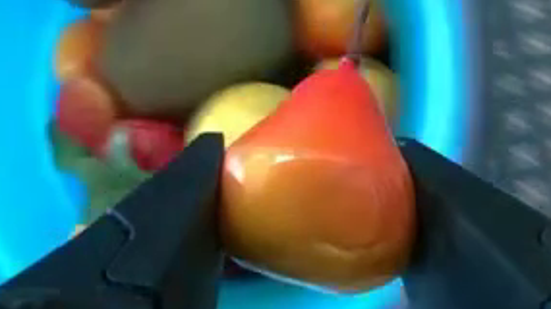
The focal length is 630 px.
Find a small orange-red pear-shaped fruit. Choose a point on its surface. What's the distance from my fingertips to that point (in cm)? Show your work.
Where the fingertips would meet: pixel (307, 176), depth ~ 11.0 cm
Small orange-red pear-shaped fruit: pixel (316, 184), depth ~ 7.8 cm
Forward = object depth - fingertip depth = 7.8 - 11.0 = -3.2 cm
Right of the fingertips ~ -0.2 cm
Down from the fingertips ~ -0.4 cm
Straight-line distance = sqrt(forward**2 + right**2 + down**2) = sqrt((-3.2)**2 + (-0.2)**2 + (-0.4)**2) = 3.2 cm
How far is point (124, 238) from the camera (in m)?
0.07
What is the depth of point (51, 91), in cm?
24.3
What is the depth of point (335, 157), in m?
0.08
